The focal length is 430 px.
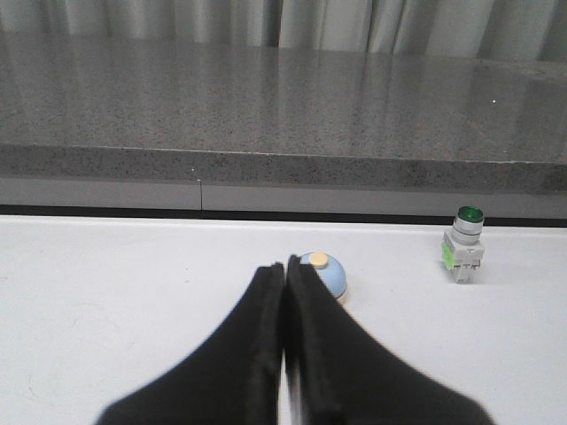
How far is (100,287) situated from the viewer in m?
0.437

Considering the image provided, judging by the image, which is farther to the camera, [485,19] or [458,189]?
[485,19]

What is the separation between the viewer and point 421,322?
418 mm

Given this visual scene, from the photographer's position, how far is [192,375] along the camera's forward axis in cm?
6.7

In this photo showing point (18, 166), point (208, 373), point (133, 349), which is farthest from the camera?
point (18, 166)

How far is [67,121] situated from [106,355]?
12.73 inches

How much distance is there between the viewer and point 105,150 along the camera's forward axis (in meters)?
0.496

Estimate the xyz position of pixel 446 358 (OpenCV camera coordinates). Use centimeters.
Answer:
(14.2, 14.5, 38.3)

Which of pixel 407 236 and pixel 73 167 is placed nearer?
pixel 73 167

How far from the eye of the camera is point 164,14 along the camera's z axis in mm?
1075

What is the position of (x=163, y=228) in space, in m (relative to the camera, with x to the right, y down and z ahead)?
(-0.147, 0.044, 0.531)

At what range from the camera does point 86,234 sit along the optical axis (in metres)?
0.514

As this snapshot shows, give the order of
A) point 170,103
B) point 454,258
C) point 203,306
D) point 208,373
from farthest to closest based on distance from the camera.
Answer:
point 170,103, point 454,258, point 203,306, point 208,373

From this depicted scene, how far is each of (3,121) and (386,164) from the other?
0.480m

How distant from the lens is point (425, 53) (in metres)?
1.158

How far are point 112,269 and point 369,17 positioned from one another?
875 mm

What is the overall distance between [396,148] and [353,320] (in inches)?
19.00

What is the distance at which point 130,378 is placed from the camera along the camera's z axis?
34.9cm

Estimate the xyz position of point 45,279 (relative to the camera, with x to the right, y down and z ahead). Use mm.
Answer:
(-241, 88, 443)

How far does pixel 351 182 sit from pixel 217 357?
46.9 centimetres

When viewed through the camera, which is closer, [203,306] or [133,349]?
[133,349]

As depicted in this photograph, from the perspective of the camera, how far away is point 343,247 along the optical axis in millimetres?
518

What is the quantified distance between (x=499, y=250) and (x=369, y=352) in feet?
1.695
